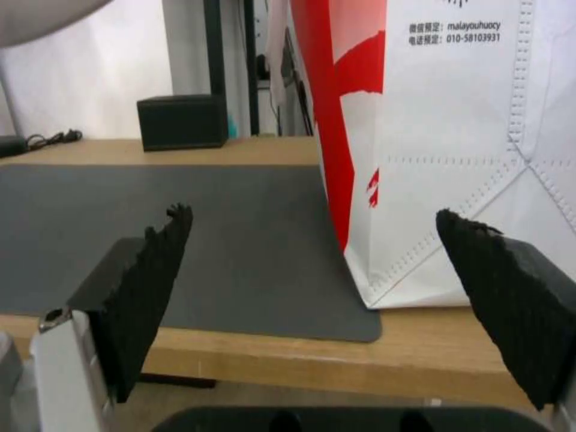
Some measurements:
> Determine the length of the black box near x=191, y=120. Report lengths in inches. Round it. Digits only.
9
